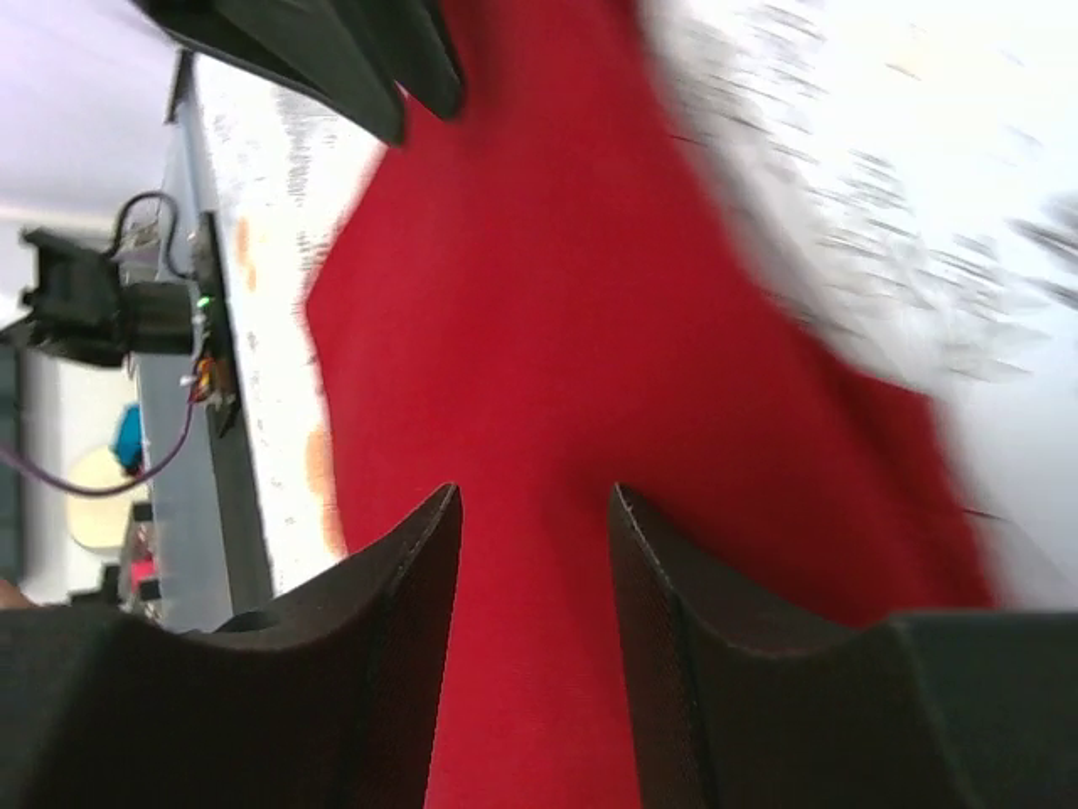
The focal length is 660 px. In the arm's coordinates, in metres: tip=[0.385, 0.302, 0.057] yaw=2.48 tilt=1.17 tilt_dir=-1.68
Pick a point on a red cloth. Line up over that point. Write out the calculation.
Red cloth: at (544, 327)
Spot straight below the gripper: (628, 489)
Offset right in the picture ≈ -0.028 m
Offset up in the picture ≈ 0.044 m
Picture right, in the arm's axes = (cos(yaw), sin(yaw)) = (cos(2.48), sin(2.48)) = (-0.789, 0.614)
Picture up, in the arm's axes = (-sin(yaw), cos(yaw)) = (-0.614, -0.789)
Move = offset right × picture right + offset up × picture up = -0.028 × (-0.789, 0.614) + 0.044 × (-0.614, -0.789) = (-0.005, -0.052) m
Target = tip + move = (0.385, 0.302) + (-0.005, -0.052) = (0.380, 0.250) m
Length of the move = √((-0.005)² + (-0.052)²) = 0.052 m
Lined up to begin with (within 0.02 m)? 0.052 ≥ 0.02, so no
